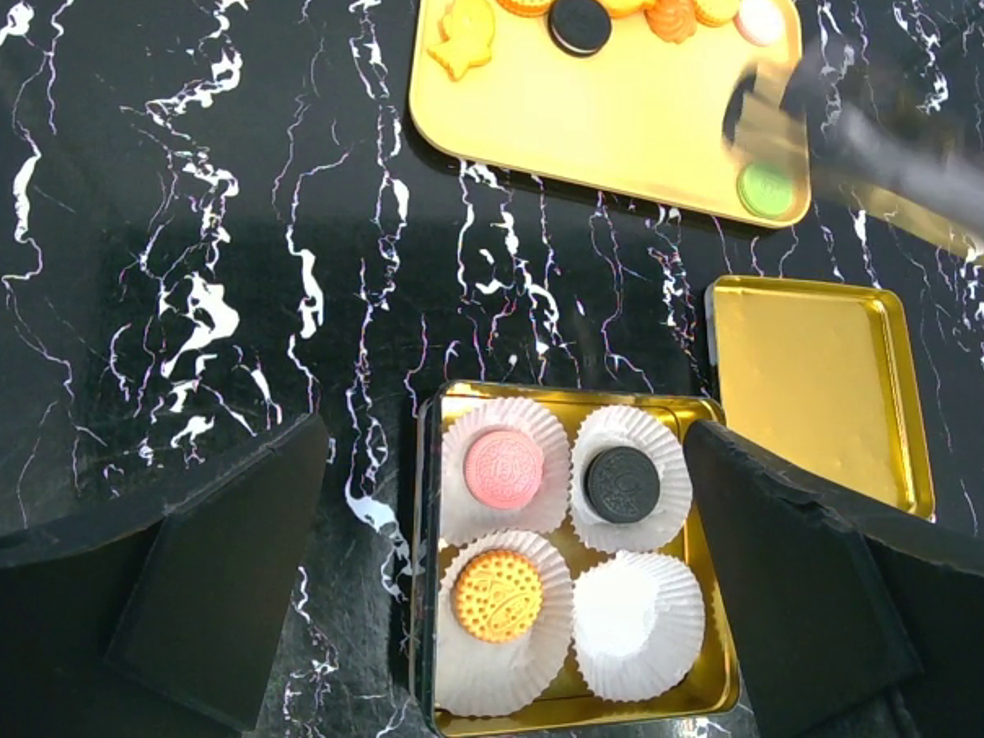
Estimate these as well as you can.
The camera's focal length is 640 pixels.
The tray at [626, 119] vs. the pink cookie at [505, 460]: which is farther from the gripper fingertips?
The tray

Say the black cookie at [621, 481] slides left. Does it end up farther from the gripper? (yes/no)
No

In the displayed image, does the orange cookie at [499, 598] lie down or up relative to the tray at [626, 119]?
Down

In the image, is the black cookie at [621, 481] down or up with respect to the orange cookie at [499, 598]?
Up

